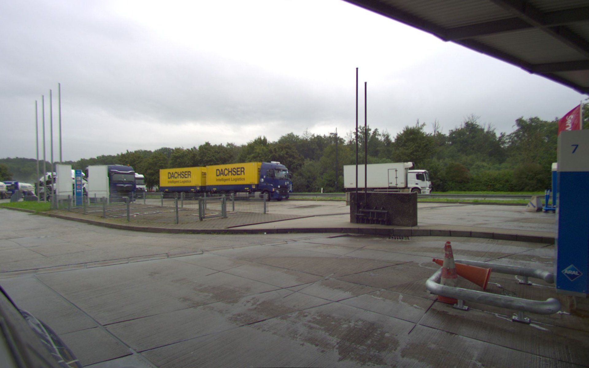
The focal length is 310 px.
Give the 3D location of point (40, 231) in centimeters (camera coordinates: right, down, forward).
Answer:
(-934, 175, 1147)

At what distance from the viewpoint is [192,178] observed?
37.1 meters

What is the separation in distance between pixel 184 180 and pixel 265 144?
2179 centimetres

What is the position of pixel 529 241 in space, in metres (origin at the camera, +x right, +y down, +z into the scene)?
(5.96, 1.43, 7.61)

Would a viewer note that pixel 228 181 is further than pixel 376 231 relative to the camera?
Yes

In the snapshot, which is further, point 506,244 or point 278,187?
point 278,187

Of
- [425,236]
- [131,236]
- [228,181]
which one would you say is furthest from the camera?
[228,181]

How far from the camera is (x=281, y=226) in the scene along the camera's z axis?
10.1m

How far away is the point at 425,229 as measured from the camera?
350 inches

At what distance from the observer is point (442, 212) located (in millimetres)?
16132

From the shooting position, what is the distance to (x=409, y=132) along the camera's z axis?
43896 mm

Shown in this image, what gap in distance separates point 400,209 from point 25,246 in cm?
1069

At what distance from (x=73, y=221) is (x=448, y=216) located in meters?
17.7

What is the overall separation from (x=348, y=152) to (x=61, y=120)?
1448 inches

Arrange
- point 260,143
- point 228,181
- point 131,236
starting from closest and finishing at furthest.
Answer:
point 131,236, point 228,181, point 260,143

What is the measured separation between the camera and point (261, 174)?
31420 mm

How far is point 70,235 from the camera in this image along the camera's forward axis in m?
10.3

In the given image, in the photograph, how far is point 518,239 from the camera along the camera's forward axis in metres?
7.82

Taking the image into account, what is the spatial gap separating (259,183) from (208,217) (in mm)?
19522

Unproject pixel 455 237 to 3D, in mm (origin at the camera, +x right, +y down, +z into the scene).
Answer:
(4534, 1447, 8379)

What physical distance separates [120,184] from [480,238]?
1185 inches

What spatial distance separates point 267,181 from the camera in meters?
30.9
